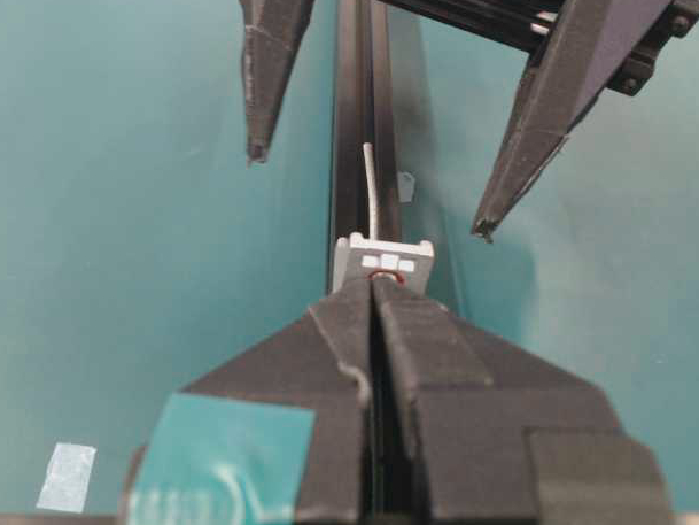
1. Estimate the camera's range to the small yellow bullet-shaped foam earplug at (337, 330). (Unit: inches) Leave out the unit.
Not in this picture
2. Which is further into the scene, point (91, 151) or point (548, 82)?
point (91, 151)
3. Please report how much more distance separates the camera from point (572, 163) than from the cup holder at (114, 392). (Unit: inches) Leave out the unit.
Cup holder not visible
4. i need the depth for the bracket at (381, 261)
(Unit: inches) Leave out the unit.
7.0
